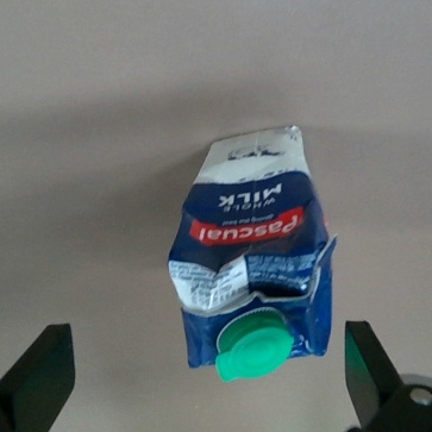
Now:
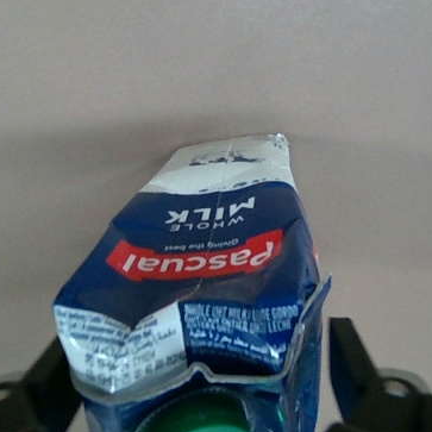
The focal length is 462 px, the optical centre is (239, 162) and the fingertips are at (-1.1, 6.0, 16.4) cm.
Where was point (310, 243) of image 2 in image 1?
[321, 215]
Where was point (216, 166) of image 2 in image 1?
[248, 159]
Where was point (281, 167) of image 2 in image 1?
[298, 158]
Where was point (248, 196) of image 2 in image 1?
[276, 183]
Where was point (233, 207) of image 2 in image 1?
[266, 192]
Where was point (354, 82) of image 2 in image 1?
[352, 81]
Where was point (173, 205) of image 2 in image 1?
[221, 192]
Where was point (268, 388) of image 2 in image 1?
[299, 304]
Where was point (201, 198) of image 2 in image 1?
[241, 185]
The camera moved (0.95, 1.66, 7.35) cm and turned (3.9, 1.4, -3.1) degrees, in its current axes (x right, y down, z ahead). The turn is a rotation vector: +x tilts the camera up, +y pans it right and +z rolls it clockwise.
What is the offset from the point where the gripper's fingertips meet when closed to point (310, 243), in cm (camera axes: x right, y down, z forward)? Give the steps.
Match in image 1: (321, 215)
Lens distortion: small
Corrected for the turn = (321, 215) rotated by (-3.9, -1.4, 3.1) degrees = (306, 251)
Disparity in y = 251 − 243 = 8 px, too small to triangulate
Depth ≈ 15.3 cm
Right of the camera = (x − centre x) × depth / focal length = (310 − 239) × 15.3 / 462 = 2.4 cm
Down from the camera = (y − centre y) × depth / focal length = (243 − 162) × 15.3 / 462 = 2.7 cm
From the fingertips = (right, down, depth) − fingertips = (2.4, 2.7, 15.3) − (-1.1, 6.0, 16.4) = (3.5, -3.3, -1.1) cm
Is that point where the fingertips would close? no
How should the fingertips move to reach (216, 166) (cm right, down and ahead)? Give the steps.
Match in image 1: (248, 159)
Lens distortion: small
Corrected for the turn = (248, 159) rotated by (-3.9, -1.4, 3.1) degrees = (236, 191)
Disparity in y = 191 − 166 = 25 px
Pixels from centre = 191 − 162 = 29 px
Depth = (focal length × move down − pixels from centre × move ahead) / disparity = (462 × 1.66 − 29 × 7.35) / 25 = (766.92 − 213.15) / 25 = 553.77 / 25 = 22.2 cm
Right of the camera = (x − centre x) × depth / focal length = (216 − 239) × 22.2 / 462 = -1.1 cm
Down from the camera = (y − centre y) × depth / focal length = (166 − 162) × 22.2 / 462 = 0.2 cm
From the fingertips = (right, down, depth) − fingertips = (-1.1, 0.2, 22.2) − (-1.1, 6.0, 16.4) = (0.0, -5.8, 5.8) cm
Is that point where the fingertips would close? no
